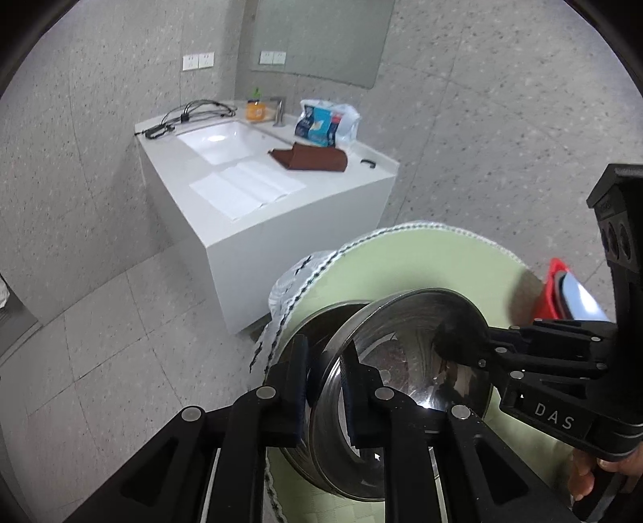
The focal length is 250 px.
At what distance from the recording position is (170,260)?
4.034 feet

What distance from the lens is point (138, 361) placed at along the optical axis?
87.2 cm

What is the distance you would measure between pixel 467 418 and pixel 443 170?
2.303 ft

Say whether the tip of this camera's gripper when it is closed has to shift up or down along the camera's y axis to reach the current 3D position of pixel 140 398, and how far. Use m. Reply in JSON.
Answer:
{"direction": "down", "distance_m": 0.463}

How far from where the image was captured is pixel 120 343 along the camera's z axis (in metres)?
0.891

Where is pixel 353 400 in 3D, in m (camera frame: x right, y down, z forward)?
(0.012, 0.041, 0.079)

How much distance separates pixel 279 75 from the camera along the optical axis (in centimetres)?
83.8

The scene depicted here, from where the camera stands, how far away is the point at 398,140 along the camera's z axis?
64.7 cm

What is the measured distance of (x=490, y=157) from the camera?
18.37 inches

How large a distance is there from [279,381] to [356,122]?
860 millimetres

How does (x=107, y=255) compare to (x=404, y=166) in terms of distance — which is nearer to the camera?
(x=404, y=166)

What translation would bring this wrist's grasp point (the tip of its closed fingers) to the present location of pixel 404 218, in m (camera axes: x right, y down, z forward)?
(0.278, -0.239, 0.637)

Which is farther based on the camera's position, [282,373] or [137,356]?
[137,356]

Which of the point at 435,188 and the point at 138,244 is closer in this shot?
the point at 435,188

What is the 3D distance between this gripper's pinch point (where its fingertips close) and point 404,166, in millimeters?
717

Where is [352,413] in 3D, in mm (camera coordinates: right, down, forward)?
(11, 43, 73)

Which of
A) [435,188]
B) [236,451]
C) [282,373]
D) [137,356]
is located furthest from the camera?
[137,356]

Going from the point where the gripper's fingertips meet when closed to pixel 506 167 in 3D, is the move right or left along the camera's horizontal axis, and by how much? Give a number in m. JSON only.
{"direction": "right", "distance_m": 0.467}

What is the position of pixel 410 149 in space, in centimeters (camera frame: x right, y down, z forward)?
(26.9, -39.0, 63.1)

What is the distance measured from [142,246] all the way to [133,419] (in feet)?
2.878

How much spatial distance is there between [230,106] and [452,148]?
100.6cm

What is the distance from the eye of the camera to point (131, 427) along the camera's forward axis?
67.8cm

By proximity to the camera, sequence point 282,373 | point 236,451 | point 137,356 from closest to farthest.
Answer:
point 236,451, point 282,373, point 137,356

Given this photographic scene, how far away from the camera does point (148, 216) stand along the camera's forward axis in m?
1.022

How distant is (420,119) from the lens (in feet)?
1.835

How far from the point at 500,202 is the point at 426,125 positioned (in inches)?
11.51

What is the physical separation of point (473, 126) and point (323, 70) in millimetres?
584
